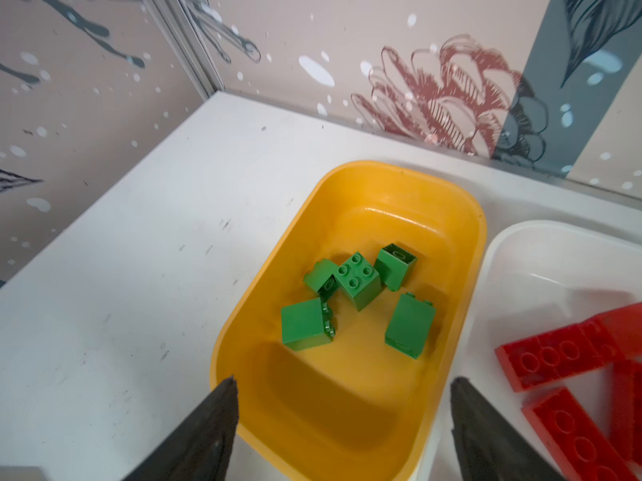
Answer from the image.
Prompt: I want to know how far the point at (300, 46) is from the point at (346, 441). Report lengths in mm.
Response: 466

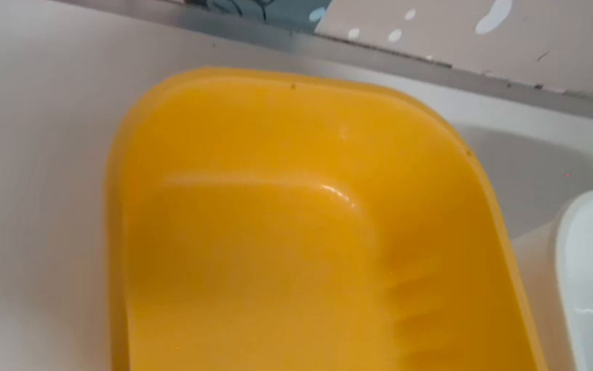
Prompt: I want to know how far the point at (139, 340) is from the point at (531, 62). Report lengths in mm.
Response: 356

